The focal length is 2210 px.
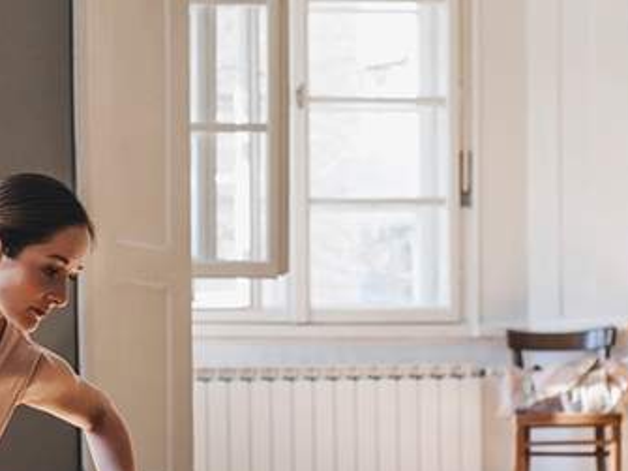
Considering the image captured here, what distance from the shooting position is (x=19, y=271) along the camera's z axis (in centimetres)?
325

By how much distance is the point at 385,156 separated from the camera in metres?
8.23

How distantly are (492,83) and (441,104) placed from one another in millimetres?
210

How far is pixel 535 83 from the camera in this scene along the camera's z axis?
824 centimetres

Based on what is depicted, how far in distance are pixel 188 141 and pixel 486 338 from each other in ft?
10.2

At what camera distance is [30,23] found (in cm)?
500

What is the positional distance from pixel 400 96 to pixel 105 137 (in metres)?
3.27

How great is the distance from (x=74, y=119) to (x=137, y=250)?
360 millimetres

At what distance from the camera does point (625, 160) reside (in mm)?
7890

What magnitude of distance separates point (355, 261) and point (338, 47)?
0.80 m

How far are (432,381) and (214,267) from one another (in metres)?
2.29

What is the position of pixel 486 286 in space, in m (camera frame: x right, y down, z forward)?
(0.65, 0.19, 8.29)

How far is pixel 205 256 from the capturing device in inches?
238

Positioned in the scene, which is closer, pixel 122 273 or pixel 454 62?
pixel 122 273

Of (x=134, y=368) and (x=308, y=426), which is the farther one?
(x=308, y=426)

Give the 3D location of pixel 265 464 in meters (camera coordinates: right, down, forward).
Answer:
(-0.18, 0.83, 7.99)

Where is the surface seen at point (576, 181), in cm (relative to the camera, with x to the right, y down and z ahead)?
(96, -20, 808)

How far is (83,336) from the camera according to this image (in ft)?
16.5

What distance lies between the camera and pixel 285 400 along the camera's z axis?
26.3 feet

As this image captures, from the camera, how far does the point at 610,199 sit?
313 inches
